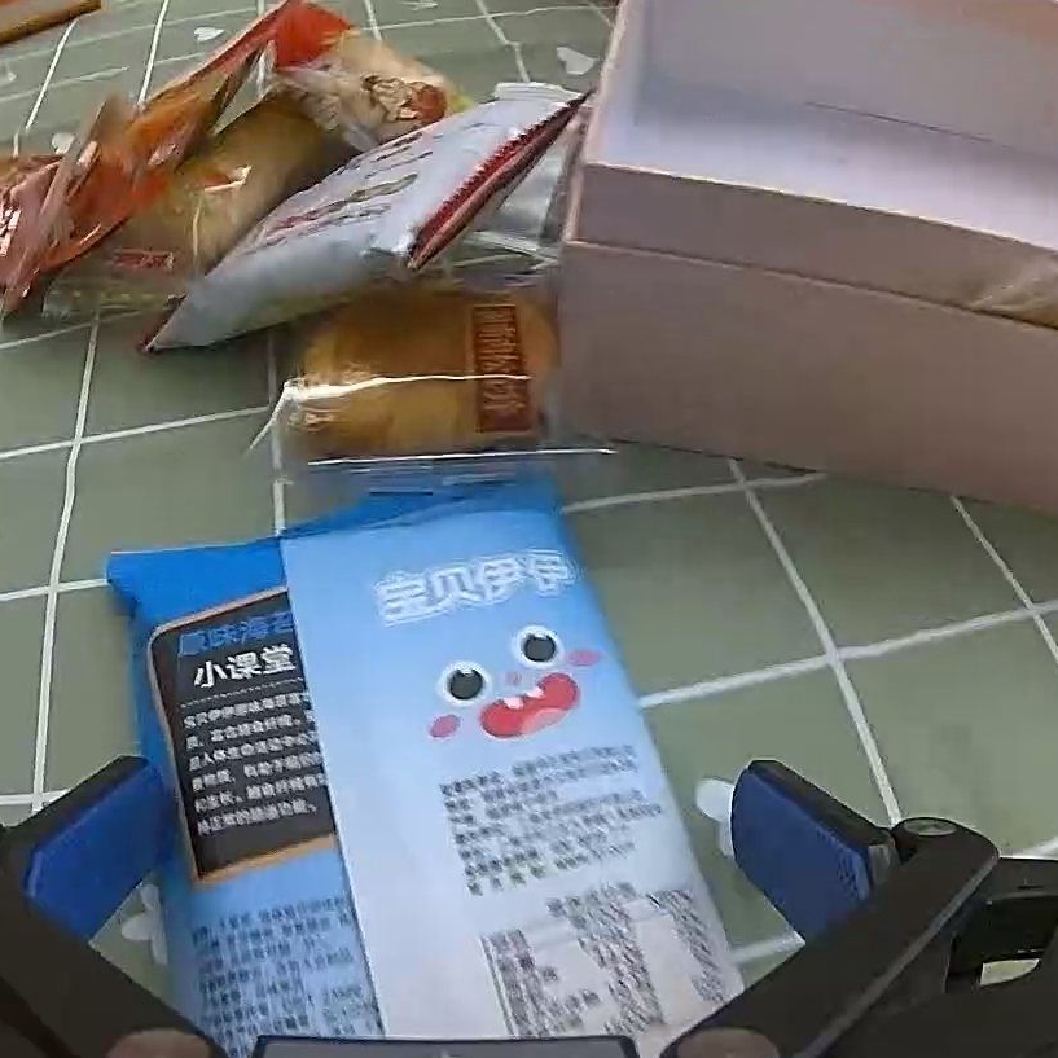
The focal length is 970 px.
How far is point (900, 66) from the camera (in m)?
0.29
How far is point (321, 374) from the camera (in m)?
0.20
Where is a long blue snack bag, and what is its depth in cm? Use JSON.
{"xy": [429, 828], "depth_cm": 13.6}
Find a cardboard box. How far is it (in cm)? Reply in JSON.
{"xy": [911, 225], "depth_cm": 15.4}
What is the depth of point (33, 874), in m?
0.09
